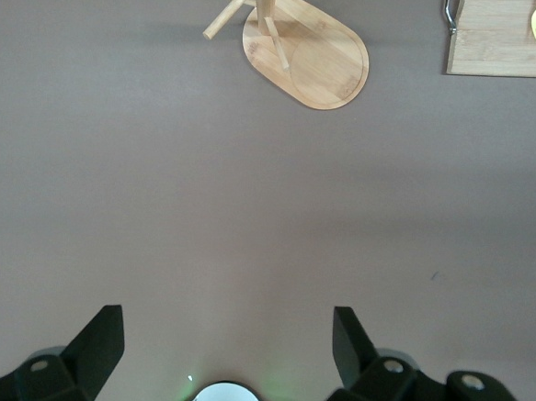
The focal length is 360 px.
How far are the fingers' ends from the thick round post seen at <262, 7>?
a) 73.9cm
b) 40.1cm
b

